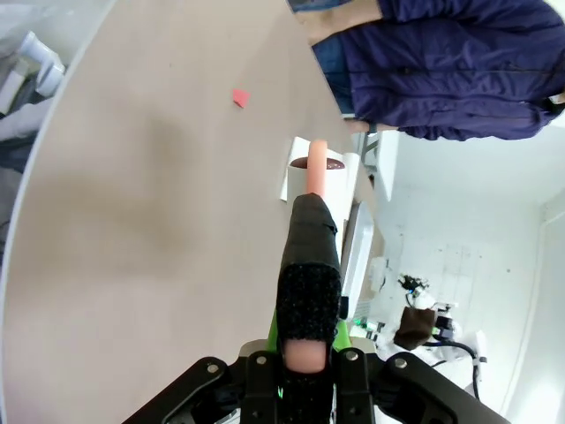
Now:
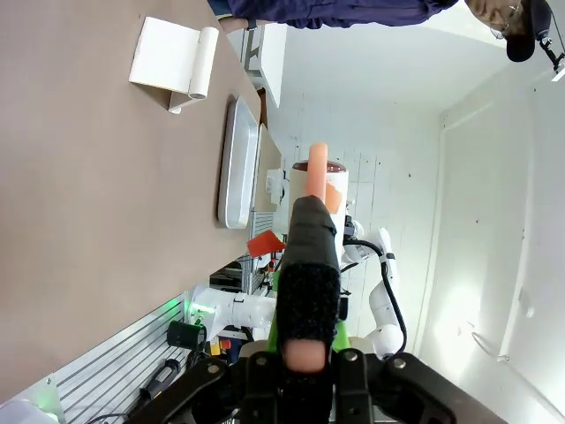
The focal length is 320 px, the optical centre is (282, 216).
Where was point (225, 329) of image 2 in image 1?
hidden
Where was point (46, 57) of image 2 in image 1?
[217, 182]
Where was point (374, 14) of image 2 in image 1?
[490, 125]
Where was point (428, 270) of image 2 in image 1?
[515, 369]
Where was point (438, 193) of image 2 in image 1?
[534, 289]
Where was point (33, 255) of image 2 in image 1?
[186, 349]
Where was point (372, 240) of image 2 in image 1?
[468, 343]
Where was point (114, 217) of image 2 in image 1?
[252, 317]
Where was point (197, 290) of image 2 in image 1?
hidden
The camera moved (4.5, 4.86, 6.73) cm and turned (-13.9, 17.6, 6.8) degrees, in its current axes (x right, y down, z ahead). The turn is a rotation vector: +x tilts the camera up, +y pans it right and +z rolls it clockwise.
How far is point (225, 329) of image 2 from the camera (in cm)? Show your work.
Match in image 1: hidden, so can't triangulate
Estimated depth ≈ 118.4 cm
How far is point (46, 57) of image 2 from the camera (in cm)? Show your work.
Match in image 1: (217, 182)
Lens distortion: too large to triangulate
Estimated depth ≈ 20.9 cm
